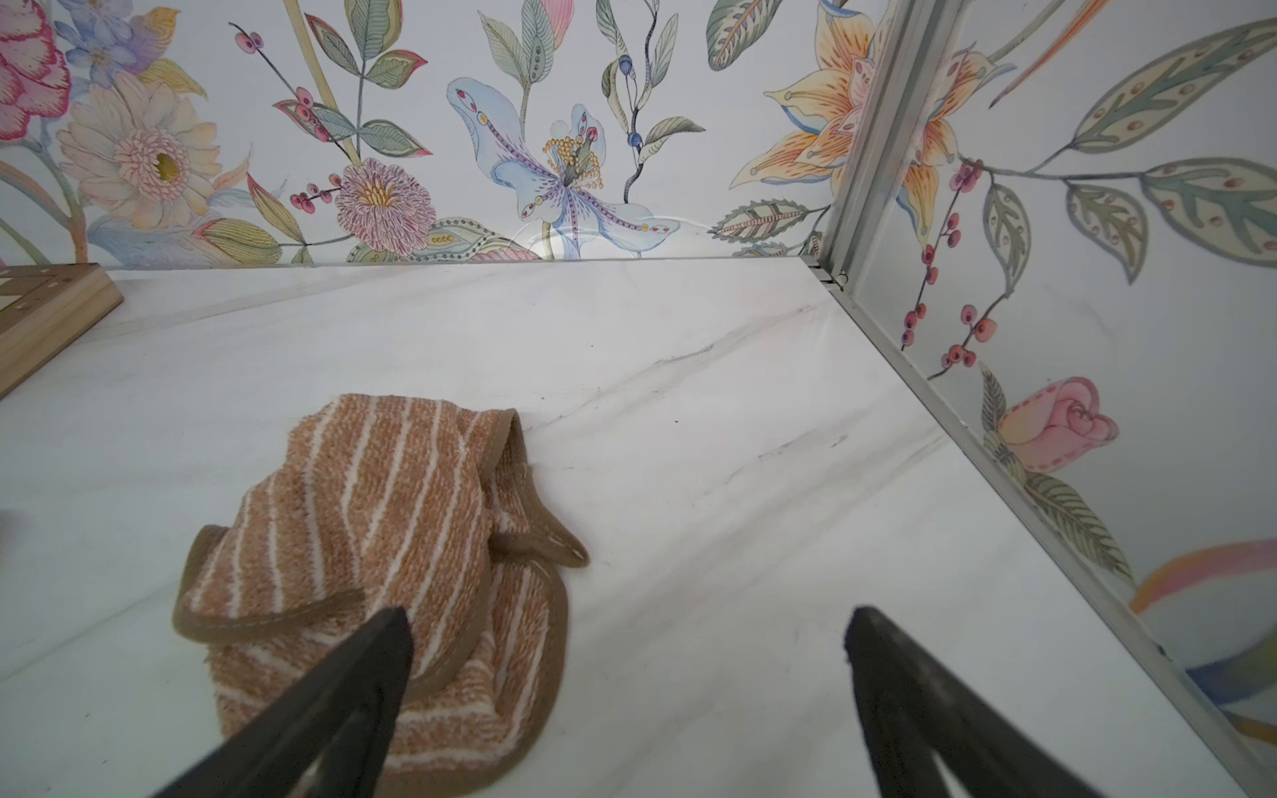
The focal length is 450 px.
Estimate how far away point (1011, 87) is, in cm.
31.3
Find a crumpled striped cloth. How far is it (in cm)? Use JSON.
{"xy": [372, 525], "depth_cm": 15.6}
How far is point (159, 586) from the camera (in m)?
0.19
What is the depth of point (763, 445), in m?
0.26
